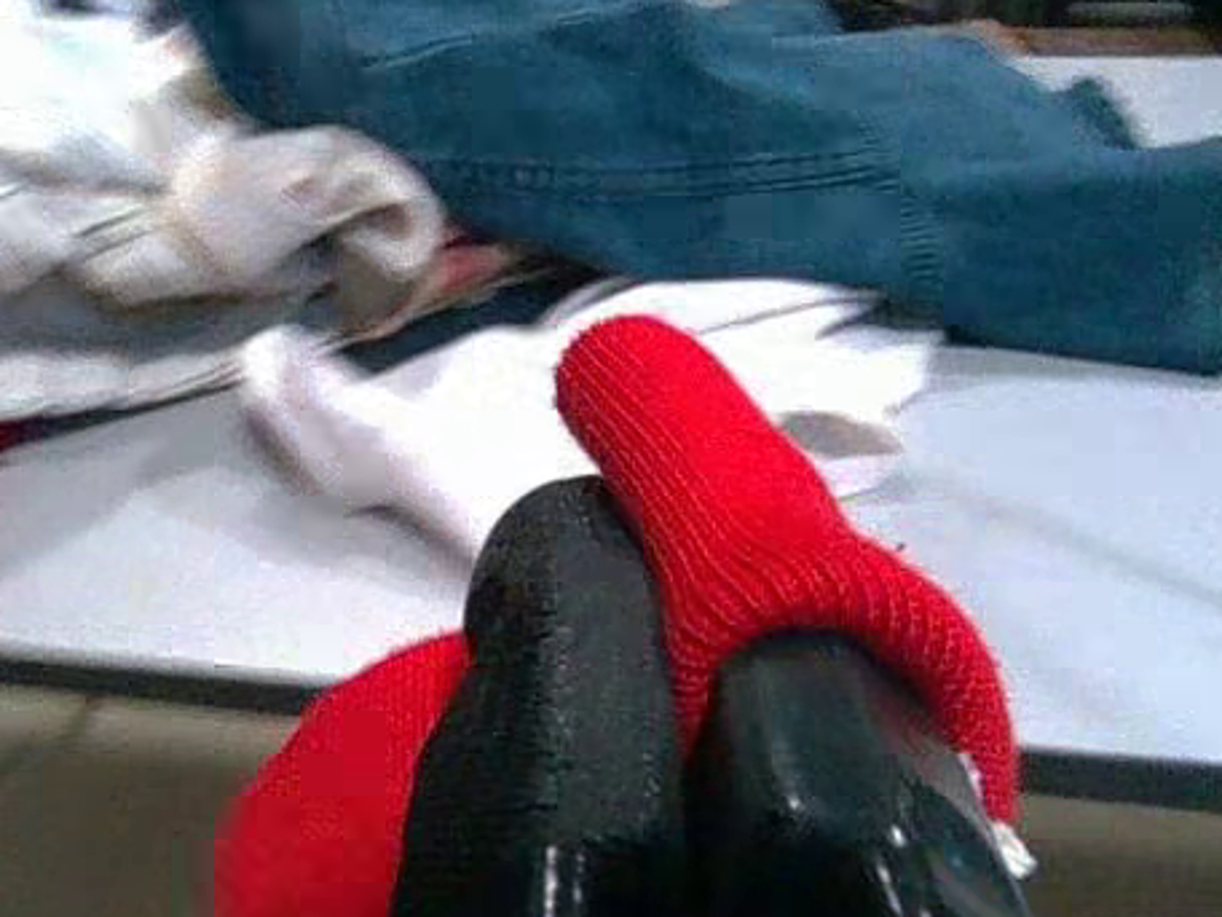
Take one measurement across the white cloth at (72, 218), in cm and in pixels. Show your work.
True size ≈ 13.8 cm
Edge pixels: (72, 14), (72, 411)
Apparent size = 411 - 14 = 397 px
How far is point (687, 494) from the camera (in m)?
0.074
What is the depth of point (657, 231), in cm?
38.6
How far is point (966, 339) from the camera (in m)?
0.412
